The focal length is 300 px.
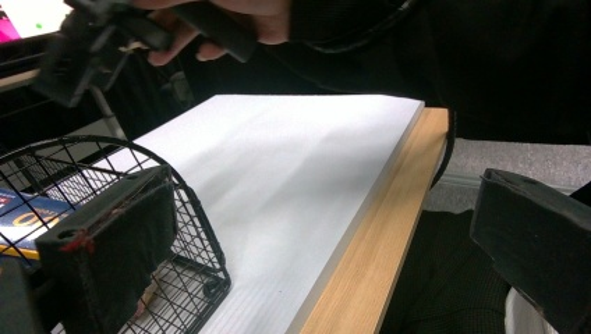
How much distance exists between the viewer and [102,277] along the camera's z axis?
2.38 inches

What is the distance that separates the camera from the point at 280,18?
0.23m

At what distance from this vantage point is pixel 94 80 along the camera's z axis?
0.869 feet

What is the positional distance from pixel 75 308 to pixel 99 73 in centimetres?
26.8

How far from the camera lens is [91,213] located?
6.2 centimetres

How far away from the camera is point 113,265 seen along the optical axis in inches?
2.49

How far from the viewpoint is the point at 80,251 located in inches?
2.17

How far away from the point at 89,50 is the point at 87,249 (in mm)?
177

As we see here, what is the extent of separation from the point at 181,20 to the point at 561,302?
0.919 ft

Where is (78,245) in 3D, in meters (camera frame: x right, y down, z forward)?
(-0.040, 0.014, 0.055)

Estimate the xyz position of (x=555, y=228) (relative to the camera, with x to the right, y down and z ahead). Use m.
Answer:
(0.057, 0.014, 0.066)

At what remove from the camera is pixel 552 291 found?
0.07 meters

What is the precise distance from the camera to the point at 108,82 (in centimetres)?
27.2

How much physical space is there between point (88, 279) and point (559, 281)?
9.9 cm

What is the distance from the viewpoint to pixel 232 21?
236 millimetres

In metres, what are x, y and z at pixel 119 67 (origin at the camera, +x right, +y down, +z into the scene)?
(-0.158, -0.090, 0.269)

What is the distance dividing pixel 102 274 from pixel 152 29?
0.19 m
